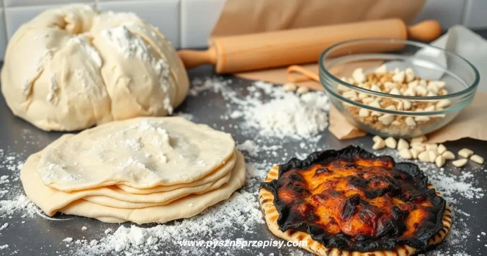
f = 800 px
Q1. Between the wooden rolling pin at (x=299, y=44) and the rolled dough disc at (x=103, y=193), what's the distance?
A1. Roughly 44.1 centimetres.

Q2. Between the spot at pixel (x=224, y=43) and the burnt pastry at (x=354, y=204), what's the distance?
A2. Roughly 40.9 centimetres.

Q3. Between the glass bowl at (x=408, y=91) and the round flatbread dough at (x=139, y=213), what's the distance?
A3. Roughly 39.5 centimetres.

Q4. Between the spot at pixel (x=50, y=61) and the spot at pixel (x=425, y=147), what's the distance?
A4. Roughly 48.6 centimetres.

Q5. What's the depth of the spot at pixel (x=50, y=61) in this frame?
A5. Looks like 99.9 centimetres.

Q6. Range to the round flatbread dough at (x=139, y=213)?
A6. It's roughly 87.5 centimetres from the lens.

